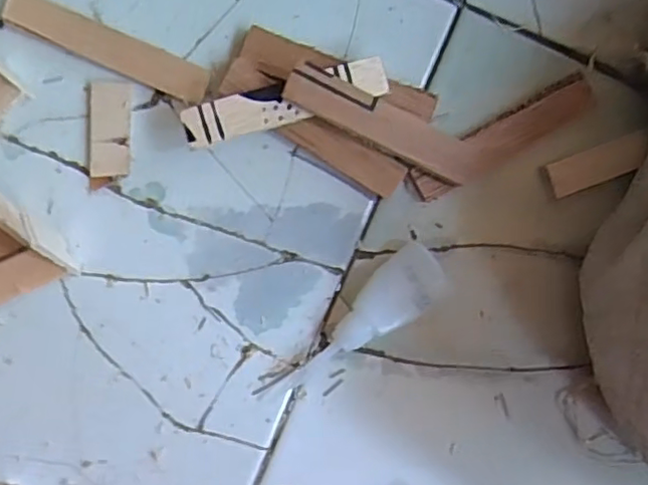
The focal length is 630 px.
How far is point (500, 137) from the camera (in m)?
0.309
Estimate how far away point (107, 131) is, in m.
0.301
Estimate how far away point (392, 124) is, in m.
0.295
